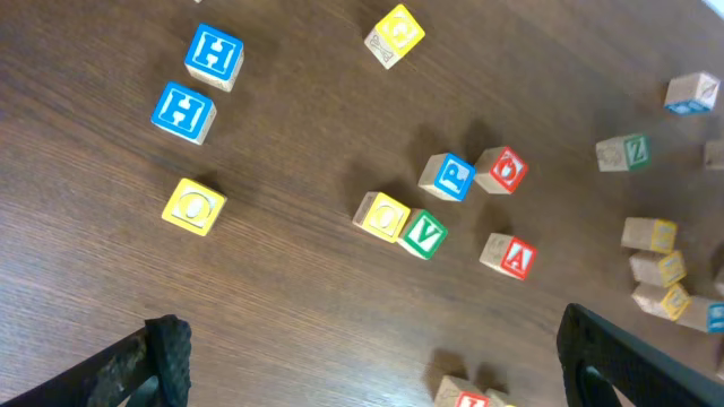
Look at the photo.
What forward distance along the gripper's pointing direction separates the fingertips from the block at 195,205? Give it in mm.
Around 149 mm to go.
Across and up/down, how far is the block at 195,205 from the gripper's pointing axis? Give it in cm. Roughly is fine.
Move 11 cm to the left and 4 cm down.
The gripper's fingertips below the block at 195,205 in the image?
Yes.
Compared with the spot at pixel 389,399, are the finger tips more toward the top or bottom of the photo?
The finger tips are nearer the top of the photo than the spot at pixel 389,399.
